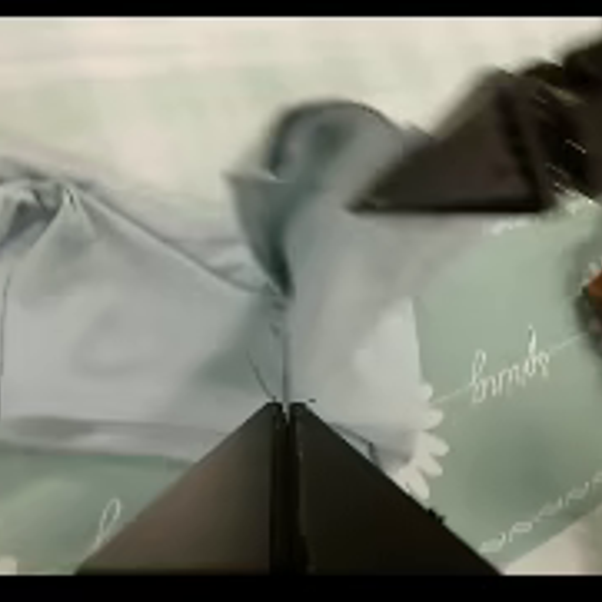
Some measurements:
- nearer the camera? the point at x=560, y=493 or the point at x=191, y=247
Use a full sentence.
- Of the point at x=560, y=493 and the point at x=191, y=247, the shallower in depth is the point at x=191, y=247.
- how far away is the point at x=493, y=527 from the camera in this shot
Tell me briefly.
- From the lens, the point at x=493, y=527 is about 583mm away.
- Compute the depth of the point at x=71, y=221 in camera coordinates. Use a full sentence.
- The distance from the camera to the point at x=71, y=221 is 488mm.
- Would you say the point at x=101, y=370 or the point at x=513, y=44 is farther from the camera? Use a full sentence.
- Between the point at x=513, y=44 and the point at x=101, y=370, the one that lies farther from the camera is the point at x=513, y=44.
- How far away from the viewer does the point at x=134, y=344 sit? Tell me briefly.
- The camera is separated from the point at x=134, y=344 by 485mm.
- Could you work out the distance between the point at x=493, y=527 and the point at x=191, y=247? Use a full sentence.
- The point at x=493, y=527 and the point at x=191, y=247 sit about 298mm from each other.
